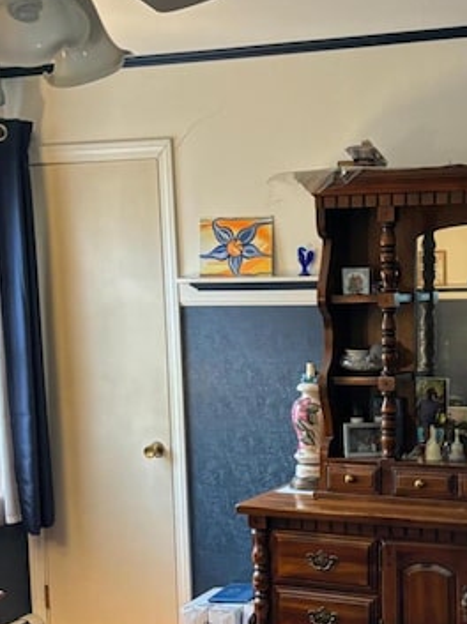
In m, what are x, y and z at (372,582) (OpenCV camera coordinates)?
(0.45, 0.89, 3.47)

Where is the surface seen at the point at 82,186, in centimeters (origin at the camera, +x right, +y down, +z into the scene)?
(-59, -49, 444)

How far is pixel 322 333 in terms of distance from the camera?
3967 millimetres

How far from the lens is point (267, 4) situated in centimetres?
351

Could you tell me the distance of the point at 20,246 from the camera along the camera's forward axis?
429 centimetres

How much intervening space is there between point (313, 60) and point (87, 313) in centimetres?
135

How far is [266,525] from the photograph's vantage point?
3610 millimetres

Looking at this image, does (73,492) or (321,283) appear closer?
(321,283)

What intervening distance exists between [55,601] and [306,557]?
4.83 feet

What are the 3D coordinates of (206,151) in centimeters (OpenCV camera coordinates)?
(-10, -60, 421)

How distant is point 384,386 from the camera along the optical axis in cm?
362

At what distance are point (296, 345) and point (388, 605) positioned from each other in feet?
3.54

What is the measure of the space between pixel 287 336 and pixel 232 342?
9.0 inches

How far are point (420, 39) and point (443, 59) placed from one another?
0.11 m

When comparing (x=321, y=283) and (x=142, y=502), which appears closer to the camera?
(x=321, y=283)

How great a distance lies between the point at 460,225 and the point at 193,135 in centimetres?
113

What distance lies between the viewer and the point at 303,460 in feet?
12.6

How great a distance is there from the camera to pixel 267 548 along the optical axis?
3616 mm

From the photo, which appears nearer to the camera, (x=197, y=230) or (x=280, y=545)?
(x=280, y=545)

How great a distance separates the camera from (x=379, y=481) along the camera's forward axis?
363 centimetres

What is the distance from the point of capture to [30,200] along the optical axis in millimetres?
4430
